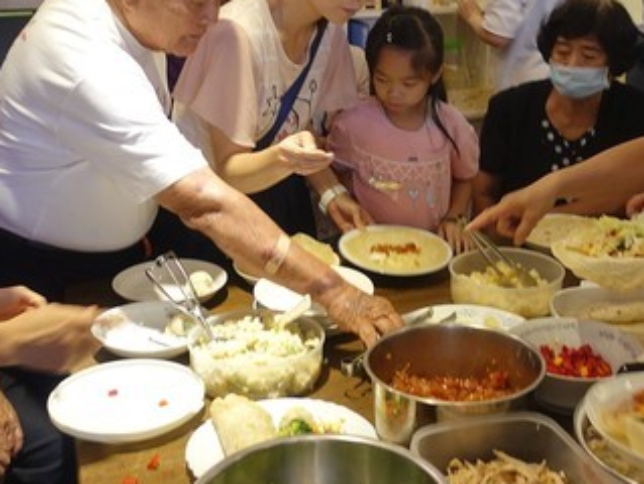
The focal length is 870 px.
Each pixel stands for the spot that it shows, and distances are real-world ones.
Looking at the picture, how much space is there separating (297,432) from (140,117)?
2.46ft

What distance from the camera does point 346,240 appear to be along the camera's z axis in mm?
2290

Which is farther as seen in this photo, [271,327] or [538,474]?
[271,327]

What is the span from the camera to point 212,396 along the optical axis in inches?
65.8

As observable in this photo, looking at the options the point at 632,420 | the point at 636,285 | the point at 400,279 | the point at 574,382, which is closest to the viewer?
the point at 632,420

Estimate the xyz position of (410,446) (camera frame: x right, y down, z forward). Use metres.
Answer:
(0.13, 0.31, 1.34)

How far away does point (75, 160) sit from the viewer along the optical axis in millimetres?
2063

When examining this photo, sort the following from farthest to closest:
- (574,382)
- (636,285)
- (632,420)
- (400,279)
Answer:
(400,279) → (636,285) → (574,382) → (632,420)

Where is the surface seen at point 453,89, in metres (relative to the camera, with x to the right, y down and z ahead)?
(0.73, -0.85, 4.76)

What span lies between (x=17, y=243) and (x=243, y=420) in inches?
40.6

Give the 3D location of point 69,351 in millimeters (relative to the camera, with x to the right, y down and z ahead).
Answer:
(-404, 174, 1441)

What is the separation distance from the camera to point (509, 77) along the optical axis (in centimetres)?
413

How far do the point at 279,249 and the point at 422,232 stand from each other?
65cm

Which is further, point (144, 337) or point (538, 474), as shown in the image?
point (144, 337)

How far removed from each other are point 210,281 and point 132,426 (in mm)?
595

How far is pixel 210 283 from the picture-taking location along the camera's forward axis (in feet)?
6.83

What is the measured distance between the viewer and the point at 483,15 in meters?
4.09

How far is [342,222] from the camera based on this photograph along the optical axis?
2.53m

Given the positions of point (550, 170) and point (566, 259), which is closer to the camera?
point (566, 259)

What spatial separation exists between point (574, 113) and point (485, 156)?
327 mm

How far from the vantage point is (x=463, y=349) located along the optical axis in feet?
5.21

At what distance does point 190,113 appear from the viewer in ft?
7.96

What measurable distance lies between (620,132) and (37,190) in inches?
71.0
